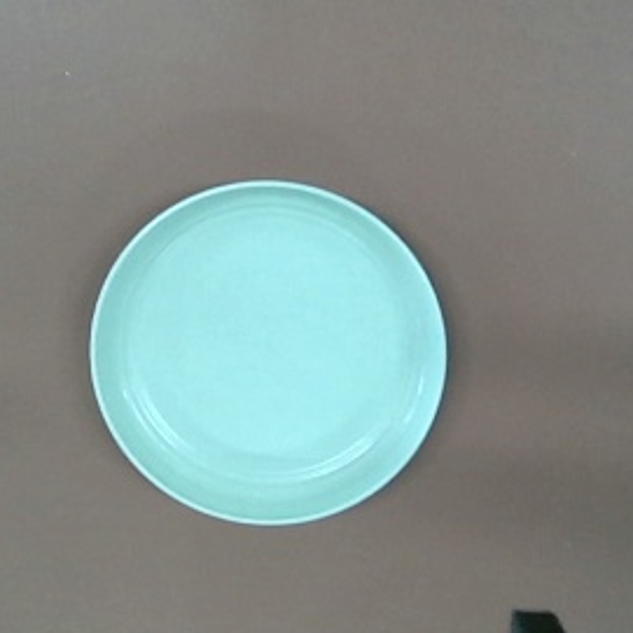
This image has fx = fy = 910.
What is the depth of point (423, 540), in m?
0.551
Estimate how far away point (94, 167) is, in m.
0.510
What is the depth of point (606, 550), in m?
0.549
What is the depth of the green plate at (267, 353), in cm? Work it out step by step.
Physical size ≈ 20.0 cm
Edge pixels: (89, 352), (447, 352)
Apparent size = 447 - 89 = 358 px
Depth = focal length * physical size / apparent size = 910 * 20.0 / 358 = 50.8 cm
